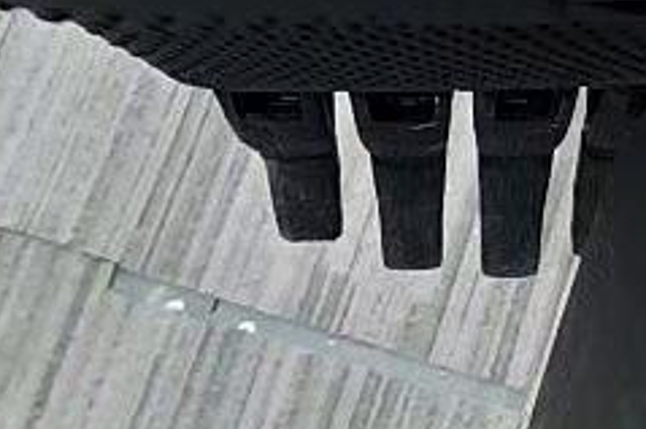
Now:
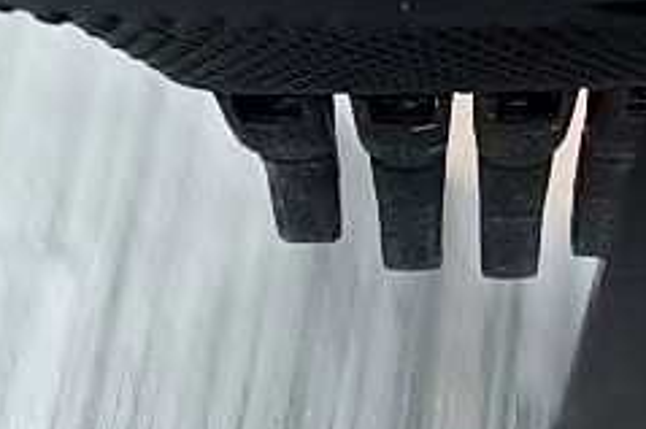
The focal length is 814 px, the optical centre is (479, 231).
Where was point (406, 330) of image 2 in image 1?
out of view
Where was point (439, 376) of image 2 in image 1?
out of view
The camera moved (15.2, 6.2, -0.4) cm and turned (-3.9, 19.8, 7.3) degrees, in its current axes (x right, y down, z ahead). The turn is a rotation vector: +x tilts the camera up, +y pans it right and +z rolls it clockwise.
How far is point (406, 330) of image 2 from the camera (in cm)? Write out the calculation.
Match in image 1: out of view, so can't triangulate
Depth ≈ 57.4 cm
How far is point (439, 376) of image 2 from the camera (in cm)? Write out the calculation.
Match in image 1: out of view, so can't triangulate
Depth ≈ 57.2 cm
